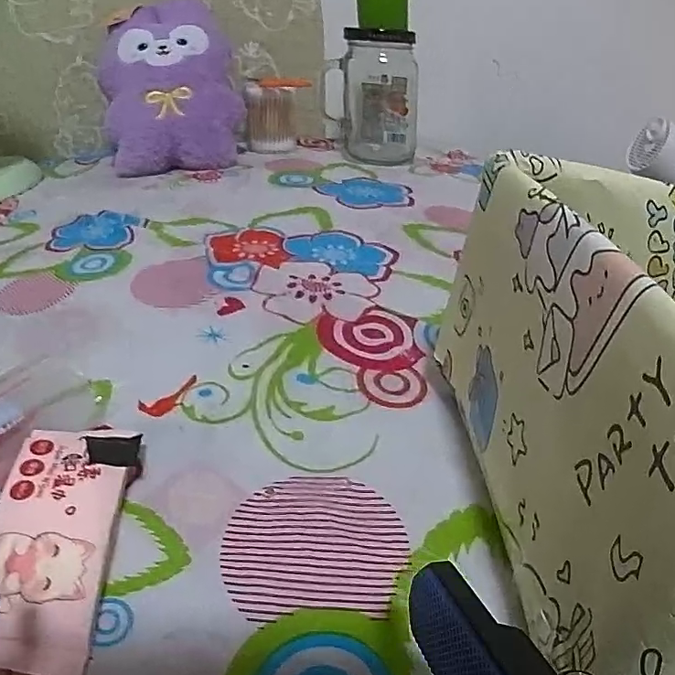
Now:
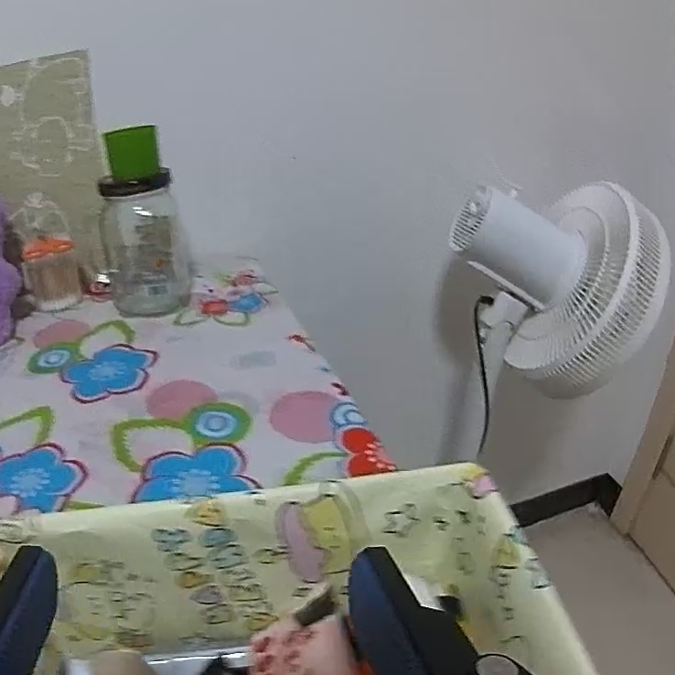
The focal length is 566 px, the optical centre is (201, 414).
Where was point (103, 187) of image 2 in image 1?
[350, 32]
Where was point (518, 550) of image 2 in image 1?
out of view
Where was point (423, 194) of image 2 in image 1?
[598, 121]
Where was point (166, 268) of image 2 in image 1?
[406, 120]
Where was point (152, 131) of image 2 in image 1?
out of view
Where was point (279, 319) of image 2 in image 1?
hidden
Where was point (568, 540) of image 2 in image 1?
hidden
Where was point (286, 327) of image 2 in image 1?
hidden
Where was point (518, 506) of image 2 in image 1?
hidden
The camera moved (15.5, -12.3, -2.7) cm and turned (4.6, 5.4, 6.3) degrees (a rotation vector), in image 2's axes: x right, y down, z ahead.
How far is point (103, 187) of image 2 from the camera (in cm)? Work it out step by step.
Match in image 1: (350, 32)
Lens distortion: too large to triangulate
Depth ~ 49.6 cm
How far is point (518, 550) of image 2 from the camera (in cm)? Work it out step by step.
Match in image 1: out of view, so can't triangulate
Depth ~ 15.8 cm
